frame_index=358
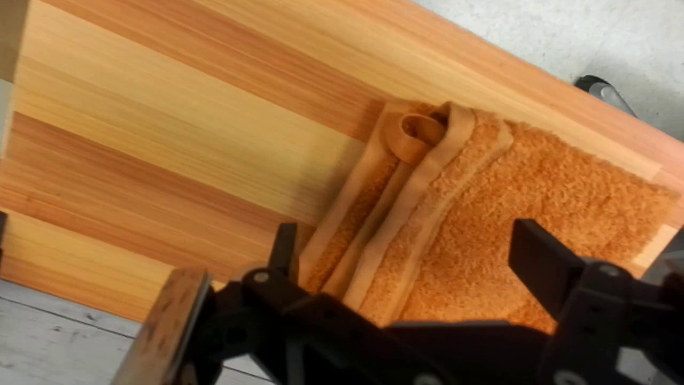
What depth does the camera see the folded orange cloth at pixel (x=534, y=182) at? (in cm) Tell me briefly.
Close to 22.7 cm.
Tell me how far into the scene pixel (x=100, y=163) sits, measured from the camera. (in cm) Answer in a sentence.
I'd say 22.6 cm.
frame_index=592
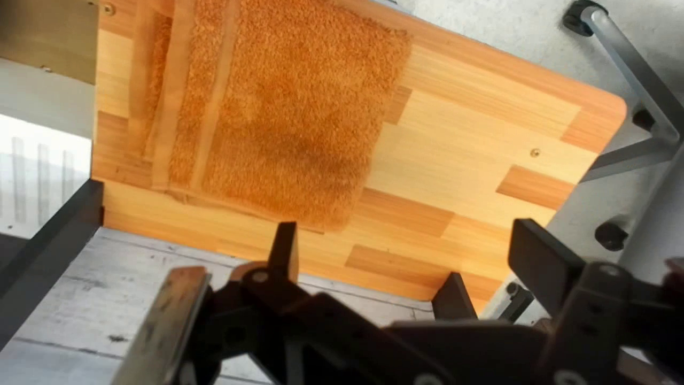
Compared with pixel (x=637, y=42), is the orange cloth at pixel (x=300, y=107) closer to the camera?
Yes
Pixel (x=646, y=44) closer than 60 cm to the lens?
No
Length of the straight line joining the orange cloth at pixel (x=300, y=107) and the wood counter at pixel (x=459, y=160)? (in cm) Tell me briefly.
About 13.7 cm.
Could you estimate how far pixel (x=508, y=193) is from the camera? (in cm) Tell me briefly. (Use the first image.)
Roughly 22.8 cm from the viewpoint.
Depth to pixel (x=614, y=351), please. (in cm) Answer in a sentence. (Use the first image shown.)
It's about 7.5 cm away.
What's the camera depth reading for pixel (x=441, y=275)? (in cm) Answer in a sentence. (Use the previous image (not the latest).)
The camera is 24.8 cm from pixel (x=441, y=275).
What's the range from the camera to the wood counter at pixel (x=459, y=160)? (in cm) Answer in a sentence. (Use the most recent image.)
I'd say 32.3 cm.
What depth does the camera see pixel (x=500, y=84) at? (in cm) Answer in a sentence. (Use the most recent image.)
The camera is 29.3 cm from pixel (x=500, y=84).
